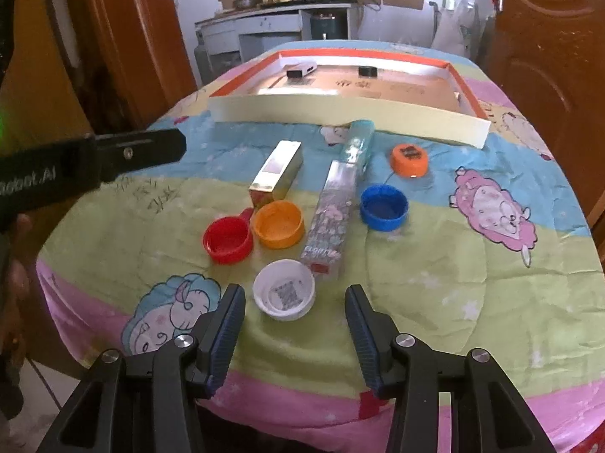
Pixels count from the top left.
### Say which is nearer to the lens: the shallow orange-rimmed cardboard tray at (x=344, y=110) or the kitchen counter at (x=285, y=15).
That would be the shallow orange-rimmed cardboard tray.

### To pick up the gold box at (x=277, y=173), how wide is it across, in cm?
It's about 2.5cm across.

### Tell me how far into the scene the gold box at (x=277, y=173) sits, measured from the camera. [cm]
It's roughly 17.8cm from the lens.

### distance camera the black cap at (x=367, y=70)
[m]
Estimated at 0.327m.

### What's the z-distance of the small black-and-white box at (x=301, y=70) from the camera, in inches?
It's 13.0in away.

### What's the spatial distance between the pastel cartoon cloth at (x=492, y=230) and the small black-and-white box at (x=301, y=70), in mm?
My estimate is 318mm.

